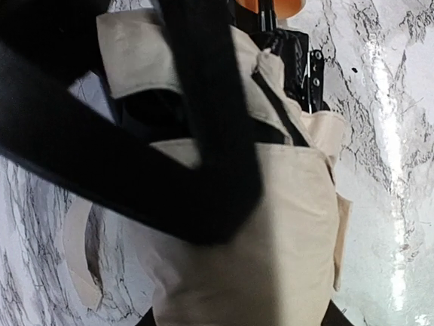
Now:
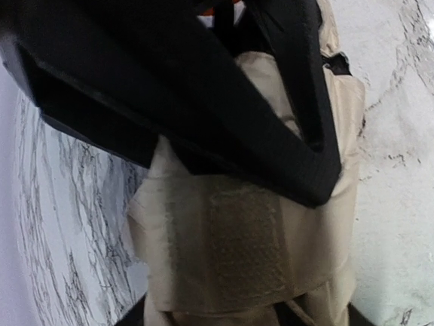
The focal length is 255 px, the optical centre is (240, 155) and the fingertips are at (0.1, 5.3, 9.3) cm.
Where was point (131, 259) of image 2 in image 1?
[61, 256]
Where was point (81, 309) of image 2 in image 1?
[17, 310]
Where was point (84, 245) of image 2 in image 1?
[17, 244]
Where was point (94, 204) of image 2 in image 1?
[27, 203]
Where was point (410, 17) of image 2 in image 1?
[319, 39]
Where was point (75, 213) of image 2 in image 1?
[9, 212]
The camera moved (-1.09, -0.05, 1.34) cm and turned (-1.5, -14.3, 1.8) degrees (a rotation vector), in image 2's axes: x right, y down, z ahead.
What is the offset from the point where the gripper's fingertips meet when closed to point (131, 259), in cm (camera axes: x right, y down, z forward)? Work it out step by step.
Match in image 1: (61, 256)
Lens distortion: too large to triangulate
Depth by eye ≈ 15.2 cm
Right of the camera ≈ -7.4 cm
Down from the camera ≈ 7.0 cm
Offset = (right, down, depth) − fingertips = (-7.4, 7.0, 15.2) − (0.1, 5.3, 9.3) = (-7.5, 1.7, 5.9) cm
Between the fingers? no
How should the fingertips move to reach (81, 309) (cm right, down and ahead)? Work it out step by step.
Match in image 1: (17, 310)
Lens distortion: too large to triangulate
Depth by eye ≈ 20.0 cm
Right of the camera ≈ -16.9 cm
Down from the camera ≈ 16.3 cm
Offset = (right, down, depth) − fingertips = (-16.9, 16.3, 20.0) − (0.1, 5.3, 9.3) = (-17.0, 11.0, 10.7) cm
Between the fingers? no
